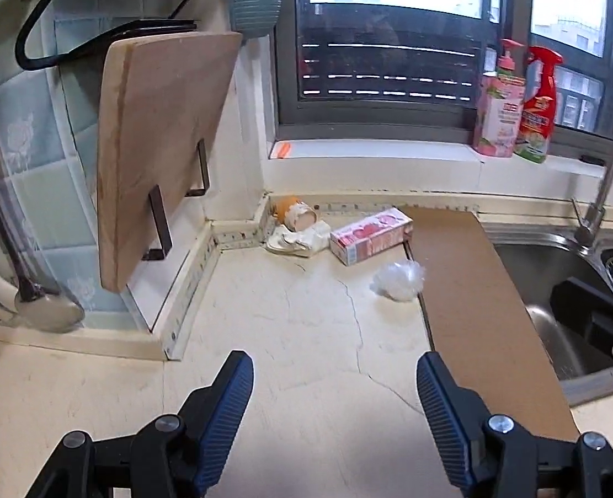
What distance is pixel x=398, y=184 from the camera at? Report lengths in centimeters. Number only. 77.5
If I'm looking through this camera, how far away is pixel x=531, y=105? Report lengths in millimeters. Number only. 676
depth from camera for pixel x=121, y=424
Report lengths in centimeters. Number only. 38.9
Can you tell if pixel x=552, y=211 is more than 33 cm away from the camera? yes
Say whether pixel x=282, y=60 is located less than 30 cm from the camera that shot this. no
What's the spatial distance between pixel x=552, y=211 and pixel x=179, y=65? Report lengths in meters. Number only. 0.952
